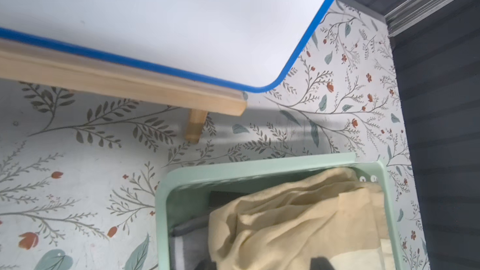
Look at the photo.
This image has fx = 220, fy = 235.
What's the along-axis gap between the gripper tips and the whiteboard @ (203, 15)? Roughly 8.5 centimetres.
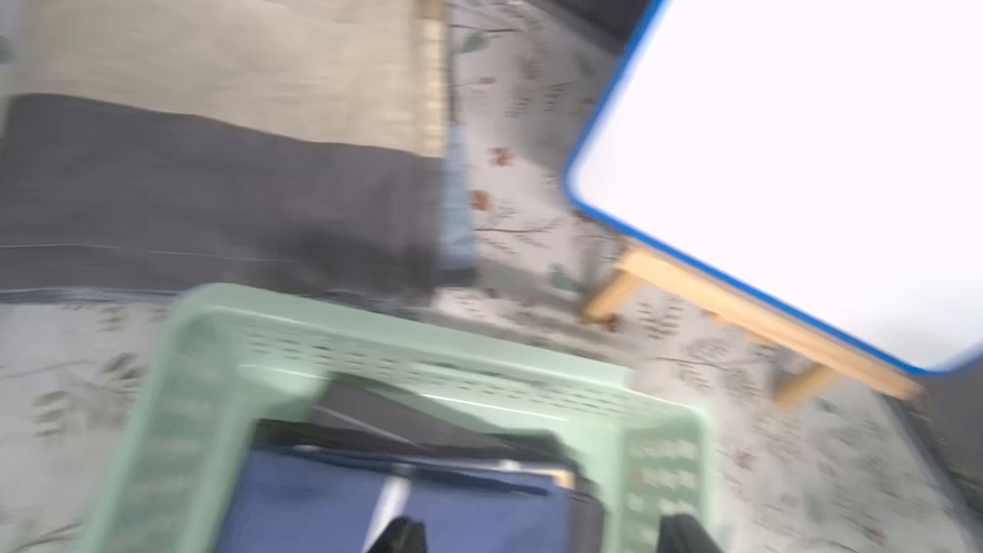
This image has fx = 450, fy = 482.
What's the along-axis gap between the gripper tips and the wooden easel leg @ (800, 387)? Roughly 21.4 centimetres.
